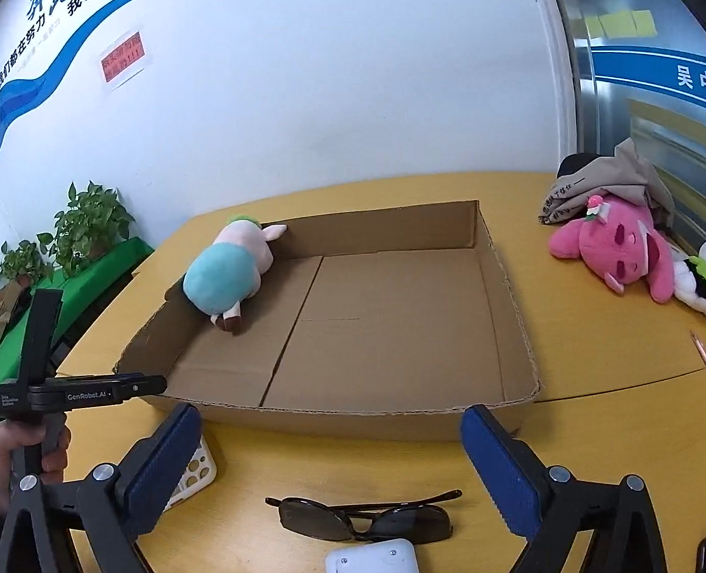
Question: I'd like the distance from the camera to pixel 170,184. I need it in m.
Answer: That's 1.017 metres.

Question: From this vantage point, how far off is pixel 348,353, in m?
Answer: 0.358 metres or so.

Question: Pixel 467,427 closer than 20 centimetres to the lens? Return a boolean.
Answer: True

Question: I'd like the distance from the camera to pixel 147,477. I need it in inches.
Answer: Looks like 2.3 inches.

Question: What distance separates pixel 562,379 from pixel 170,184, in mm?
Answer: About 1283 millimetres, straight-line.

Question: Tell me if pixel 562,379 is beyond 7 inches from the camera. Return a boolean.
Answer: True

